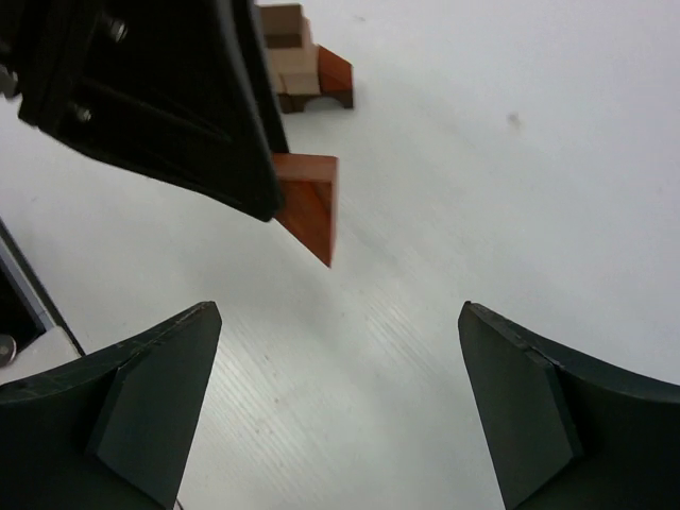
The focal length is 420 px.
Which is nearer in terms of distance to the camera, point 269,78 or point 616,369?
point 616,369

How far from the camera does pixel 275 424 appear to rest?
33.7cm

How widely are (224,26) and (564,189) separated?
0.35 meters

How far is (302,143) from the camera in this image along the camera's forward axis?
1.329 feet

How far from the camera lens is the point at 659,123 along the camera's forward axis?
0.39 m

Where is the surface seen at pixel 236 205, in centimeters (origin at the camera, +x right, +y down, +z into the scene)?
(-4.0, -1.9, 16.8)

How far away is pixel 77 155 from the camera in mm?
419

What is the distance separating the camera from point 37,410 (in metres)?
0.06

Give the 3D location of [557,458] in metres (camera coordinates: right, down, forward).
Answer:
(0.043, 0.040, 0.081)

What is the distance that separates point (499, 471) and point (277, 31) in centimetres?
32.1

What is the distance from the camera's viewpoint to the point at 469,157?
38.9 centimetres

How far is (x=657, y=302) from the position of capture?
343 millimetres

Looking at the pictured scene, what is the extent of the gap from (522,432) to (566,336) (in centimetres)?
28.5

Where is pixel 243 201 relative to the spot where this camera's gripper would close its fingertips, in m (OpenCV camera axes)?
(-0.037, -0.042, 0.018)

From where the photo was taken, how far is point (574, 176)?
0.38 meters

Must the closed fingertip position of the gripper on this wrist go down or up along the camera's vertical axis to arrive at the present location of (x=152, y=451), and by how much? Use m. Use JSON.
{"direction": "down", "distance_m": 0.026}

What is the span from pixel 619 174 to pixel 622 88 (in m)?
0.09

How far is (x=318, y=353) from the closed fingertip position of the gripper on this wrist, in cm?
21.1

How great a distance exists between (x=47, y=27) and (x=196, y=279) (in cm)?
27.9

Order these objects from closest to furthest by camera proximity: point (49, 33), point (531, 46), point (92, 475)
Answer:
point (92, 475)
point (49, 33)
point (531, 46)

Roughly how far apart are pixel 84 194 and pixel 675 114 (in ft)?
1.87

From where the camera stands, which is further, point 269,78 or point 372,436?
point 372,436

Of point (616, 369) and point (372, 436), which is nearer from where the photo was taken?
point (616, 369)

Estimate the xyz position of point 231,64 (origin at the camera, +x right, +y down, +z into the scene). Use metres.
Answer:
(-0.032, -0.058, 0.128)

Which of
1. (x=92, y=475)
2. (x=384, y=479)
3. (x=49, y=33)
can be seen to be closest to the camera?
(x=92, y=475)

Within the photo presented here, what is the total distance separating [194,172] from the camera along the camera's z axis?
154mm

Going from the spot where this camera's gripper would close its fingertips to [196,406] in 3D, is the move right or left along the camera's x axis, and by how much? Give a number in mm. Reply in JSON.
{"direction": "left", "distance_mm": 43}
